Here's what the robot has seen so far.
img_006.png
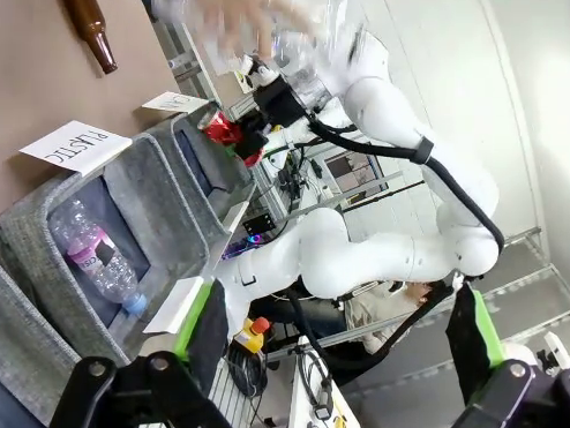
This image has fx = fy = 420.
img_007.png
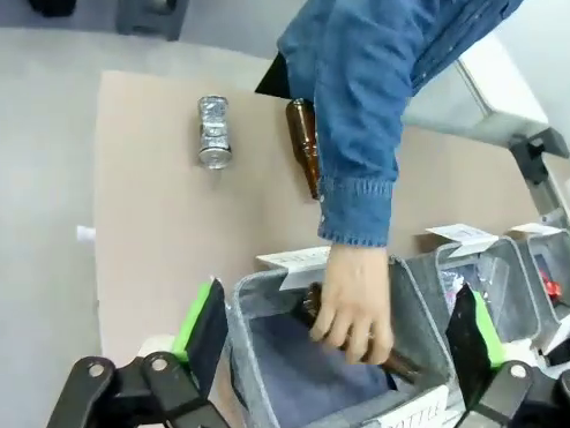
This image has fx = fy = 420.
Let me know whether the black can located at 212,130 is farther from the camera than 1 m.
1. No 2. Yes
1
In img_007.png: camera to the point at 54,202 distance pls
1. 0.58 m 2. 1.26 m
2
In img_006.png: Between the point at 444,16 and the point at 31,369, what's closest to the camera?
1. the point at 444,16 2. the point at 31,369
2
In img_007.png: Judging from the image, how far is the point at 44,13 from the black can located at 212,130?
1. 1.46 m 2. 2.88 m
1
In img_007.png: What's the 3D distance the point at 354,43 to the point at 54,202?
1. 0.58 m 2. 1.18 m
2
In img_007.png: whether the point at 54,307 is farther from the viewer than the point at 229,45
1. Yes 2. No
2
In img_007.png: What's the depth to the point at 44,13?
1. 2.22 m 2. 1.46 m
2
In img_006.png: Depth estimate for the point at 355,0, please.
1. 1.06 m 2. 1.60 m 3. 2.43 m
3
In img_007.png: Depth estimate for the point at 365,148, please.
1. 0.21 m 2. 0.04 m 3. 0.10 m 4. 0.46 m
4
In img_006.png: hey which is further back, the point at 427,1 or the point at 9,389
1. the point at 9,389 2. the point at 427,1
2
